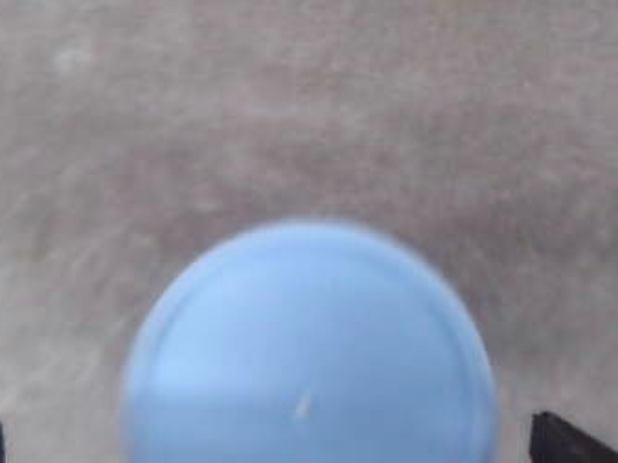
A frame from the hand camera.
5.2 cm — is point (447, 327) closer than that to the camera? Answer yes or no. No
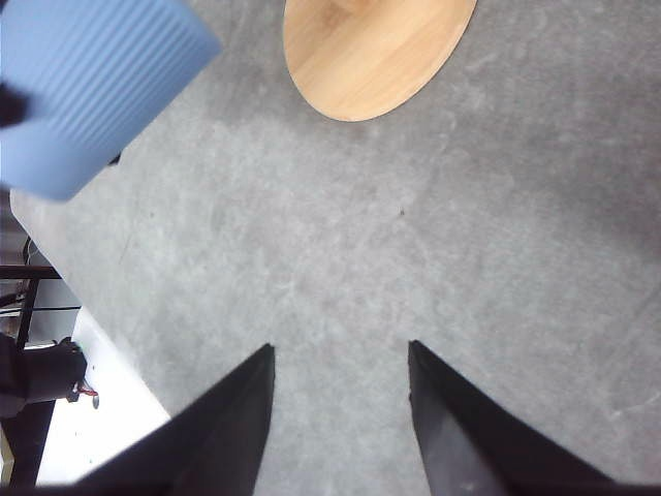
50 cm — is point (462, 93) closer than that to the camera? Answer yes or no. Yes
